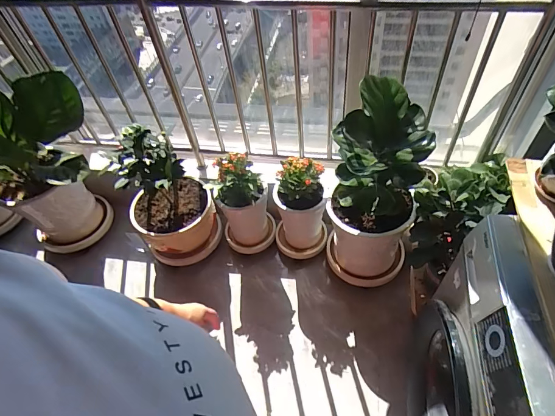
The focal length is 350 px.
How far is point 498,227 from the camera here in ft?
2.287

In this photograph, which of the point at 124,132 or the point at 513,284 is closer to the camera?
the point at 513,284

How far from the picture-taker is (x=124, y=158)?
4.481 ft

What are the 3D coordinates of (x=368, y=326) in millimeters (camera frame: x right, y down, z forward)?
(373, 483, 1417)

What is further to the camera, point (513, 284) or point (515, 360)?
point (513, 284)

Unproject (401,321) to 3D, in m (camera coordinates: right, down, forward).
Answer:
(0.496, 0.450, 1.373)

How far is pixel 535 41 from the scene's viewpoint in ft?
3.227

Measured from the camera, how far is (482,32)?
3.243ft

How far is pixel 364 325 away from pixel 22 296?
1.380m

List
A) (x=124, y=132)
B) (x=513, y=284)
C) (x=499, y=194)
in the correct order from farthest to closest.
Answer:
(x=124, y=132)
(x=499, y=194)
(x=513, y=284)

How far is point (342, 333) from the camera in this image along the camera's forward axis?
144.3cm

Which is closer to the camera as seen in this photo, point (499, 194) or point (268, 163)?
point (499, 194)

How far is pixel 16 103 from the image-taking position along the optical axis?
63.43 inches

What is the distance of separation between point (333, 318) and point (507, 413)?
0.970 meters

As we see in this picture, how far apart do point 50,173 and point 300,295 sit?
47.44 inches

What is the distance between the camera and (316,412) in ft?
4.194

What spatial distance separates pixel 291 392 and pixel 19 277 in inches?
50.67

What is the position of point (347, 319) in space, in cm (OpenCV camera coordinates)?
(29.6, 46.9, 147.0)

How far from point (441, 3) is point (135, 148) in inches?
42.96

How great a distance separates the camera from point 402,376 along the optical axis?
1279 mm

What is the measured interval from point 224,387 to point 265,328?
4.220ft

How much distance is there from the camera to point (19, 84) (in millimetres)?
1577

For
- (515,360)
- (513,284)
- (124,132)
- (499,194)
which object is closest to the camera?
(515,360)
